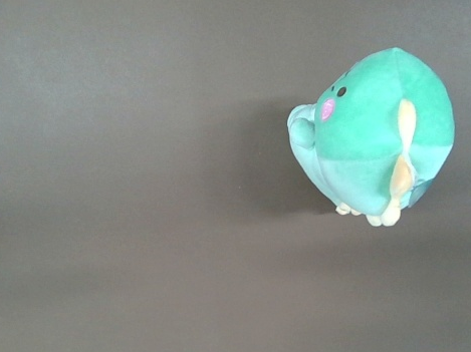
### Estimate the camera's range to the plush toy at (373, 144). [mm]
About 278 mm from the camera.

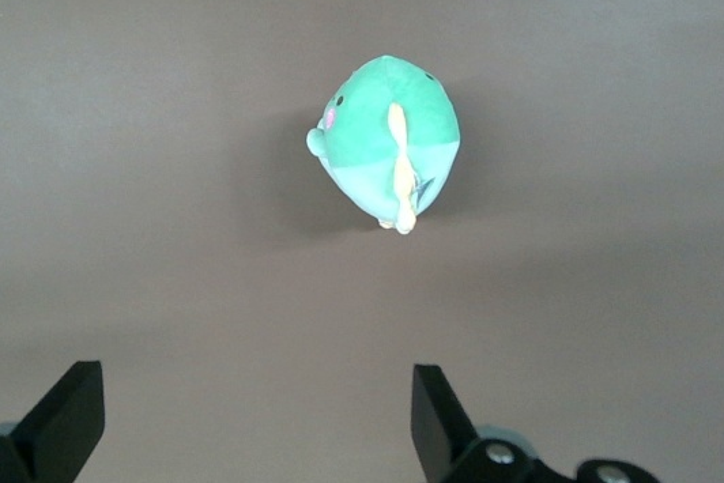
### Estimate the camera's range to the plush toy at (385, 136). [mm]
About 372 mm from the camera.

